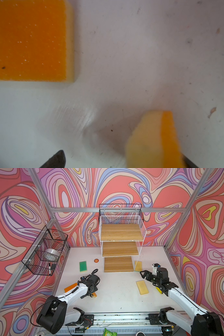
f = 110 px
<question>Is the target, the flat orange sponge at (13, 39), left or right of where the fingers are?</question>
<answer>left</answer>
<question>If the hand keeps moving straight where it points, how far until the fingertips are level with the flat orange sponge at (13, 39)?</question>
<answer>1.9 inches</answer>
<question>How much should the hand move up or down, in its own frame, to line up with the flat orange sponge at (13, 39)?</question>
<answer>up: 3.4 inches</answer>
